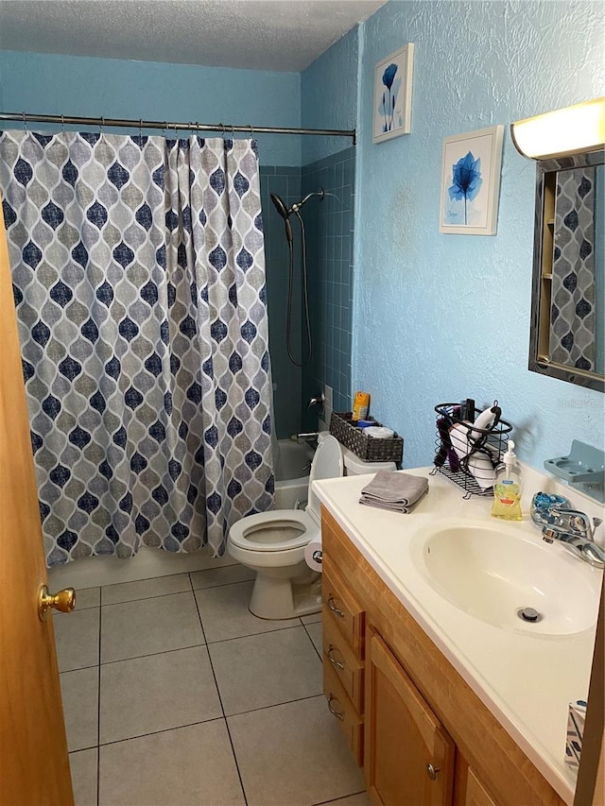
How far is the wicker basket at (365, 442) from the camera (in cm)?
257.0
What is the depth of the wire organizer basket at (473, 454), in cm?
191.8
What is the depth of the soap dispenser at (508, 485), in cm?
172.5
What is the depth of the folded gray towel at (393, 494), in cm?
184.6
